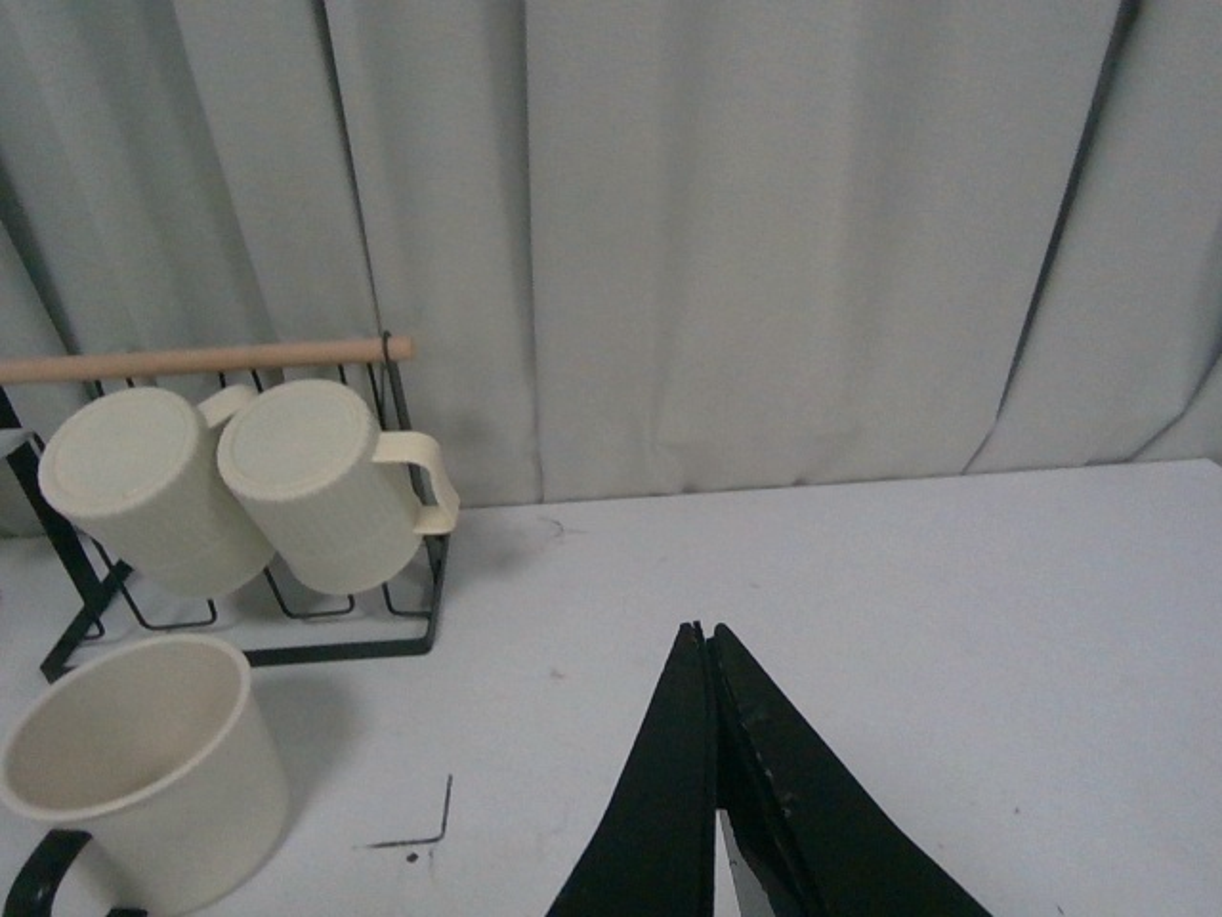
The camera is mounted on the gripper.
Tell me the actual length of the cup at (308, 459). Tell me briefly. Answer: About 0.120 metres, I think.
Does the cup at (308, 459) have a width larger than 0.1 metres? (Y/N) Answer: N
